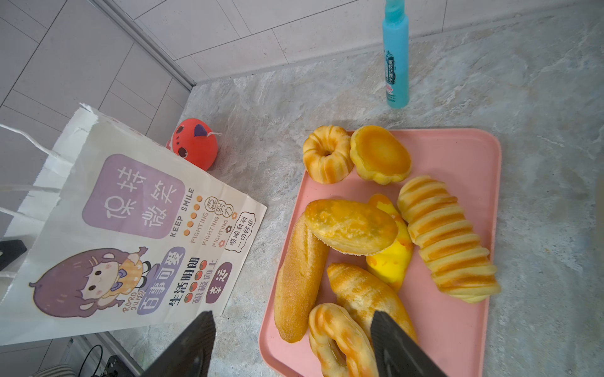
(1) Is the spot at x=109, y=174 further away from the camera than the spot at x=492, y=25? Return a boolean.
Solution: false
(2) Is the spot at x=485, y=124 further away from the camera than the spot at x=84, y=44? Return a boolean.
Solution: false
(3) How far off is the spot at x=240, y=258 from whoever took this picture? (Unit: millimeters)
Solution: approx. 394 mm
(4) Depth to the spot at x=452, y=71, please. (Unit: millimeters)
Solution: approx. 340 mm
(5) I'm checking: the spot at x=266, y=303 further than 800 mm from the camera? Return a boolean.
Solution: false
